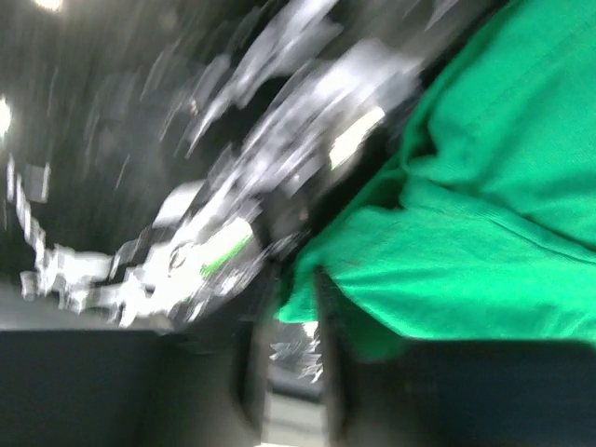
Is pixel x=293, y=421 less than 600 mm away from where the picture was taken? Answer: yes
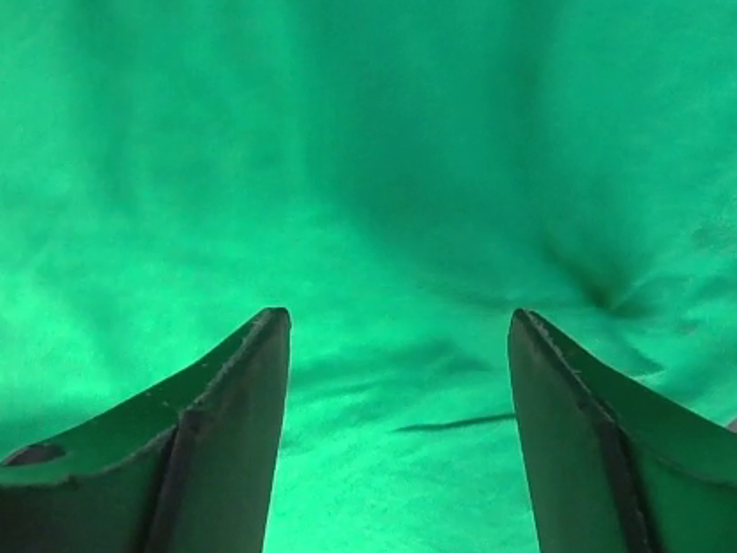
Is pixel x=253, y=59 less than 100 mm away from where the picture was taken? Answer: no
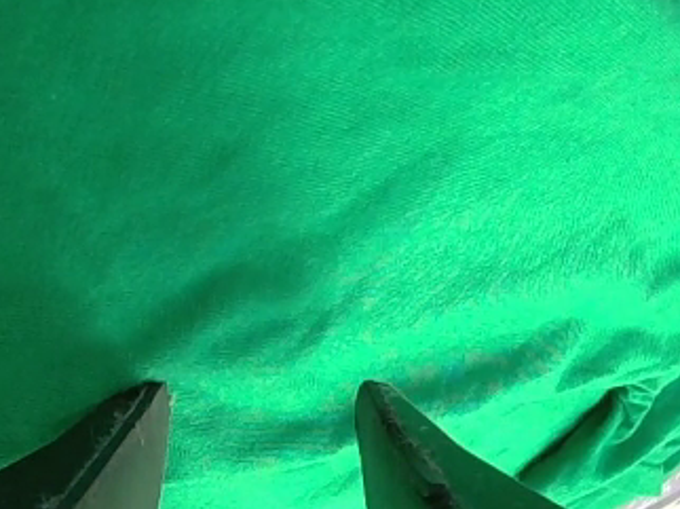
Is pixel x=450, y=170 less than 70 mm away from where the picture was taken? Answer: no
